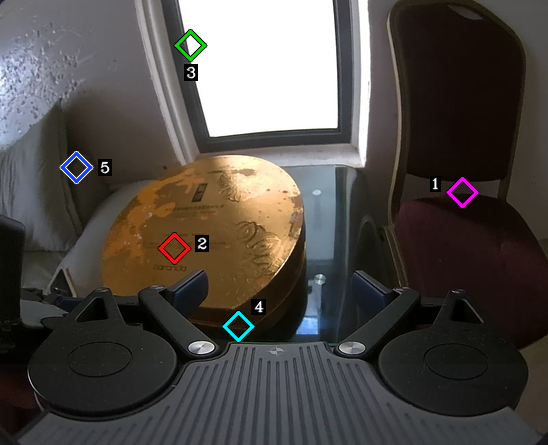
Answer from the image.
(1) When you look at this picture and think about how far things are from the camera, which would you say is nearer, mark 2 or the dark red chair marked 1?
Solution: Mark 2
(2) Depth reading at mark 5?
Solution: 65.5 centimetres
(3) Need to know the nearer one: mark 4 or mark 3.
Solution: Mark 4
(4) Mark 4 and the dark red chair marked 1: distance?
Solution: 61.7 centimetres
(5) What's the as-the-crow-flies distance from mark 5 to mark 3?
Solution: 55.3 centimetres
